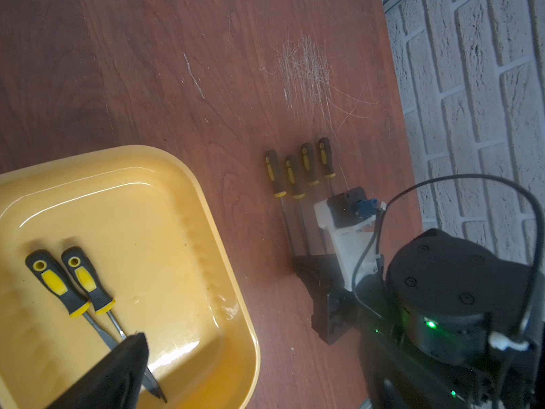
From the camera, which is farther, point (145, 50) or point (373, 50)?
point (373, 50)

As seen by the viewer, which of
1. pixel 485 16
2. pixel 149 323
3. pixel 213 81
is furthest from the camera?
pixel 485 16

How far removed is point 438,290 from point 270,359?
234 millimetres

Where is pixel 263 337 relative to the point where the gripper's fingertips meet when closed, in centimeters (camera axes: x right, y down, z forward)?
(-0.6, 11.5, 20.9)

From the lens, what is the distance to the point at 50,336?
7.15 inches

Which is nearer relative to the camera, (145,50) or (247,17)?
(145,50)

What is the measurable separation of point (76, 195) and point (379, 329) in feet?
0.99

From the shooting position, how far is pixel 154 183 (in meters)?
0.24

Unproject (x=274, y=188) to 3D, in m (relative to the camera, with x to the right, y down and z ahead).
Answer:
(0.001, -0.021, 0.331)

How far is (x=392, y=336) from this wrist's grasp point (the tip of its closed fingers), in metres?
0.16

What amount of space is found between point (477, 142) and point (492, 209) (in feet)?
0.45

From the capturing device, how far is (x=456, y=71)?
51.9 centimetres

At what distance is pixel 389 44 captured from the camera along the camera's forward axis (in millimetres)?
551

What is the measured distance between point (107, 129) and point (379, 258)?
30.6cm

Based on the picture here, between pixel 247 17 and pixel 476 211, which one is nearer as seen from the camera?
pixel 247 17

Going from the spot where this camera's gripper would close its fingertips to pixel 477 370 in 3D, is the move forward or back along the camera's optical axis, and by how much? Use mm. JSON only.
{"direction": "forward", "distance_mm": 64}

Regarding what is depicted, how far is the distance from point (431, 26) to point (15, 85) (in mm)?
718

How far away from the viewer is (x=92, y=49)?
221mm

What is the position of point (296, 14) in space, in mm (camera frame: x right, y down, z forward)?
(38, -295, 390)

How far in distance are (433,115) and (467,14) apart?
17.5cm

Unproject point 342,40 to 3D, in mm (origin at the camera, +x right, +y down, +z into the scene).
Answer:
(131, -293, 454)

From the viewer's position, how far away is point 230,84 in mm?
307

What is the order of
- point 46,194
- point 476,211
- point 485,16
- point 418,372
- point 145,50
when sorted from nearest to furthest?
1. point 418,372
2. point 46,194
3. point 145,50
4. point 485,16
5. point 476,211

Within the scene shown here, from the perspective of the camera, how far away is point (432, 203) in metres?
0.61

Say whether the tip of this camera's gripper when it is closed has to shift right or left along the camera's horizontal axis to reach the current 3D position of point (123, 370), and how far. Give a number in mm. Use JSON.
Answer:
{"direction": "left", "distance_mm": 45}

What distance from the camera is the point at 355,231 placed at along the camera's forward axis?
24.4 centimetres

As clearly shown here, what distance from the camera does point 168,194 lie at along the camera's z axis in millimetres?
244
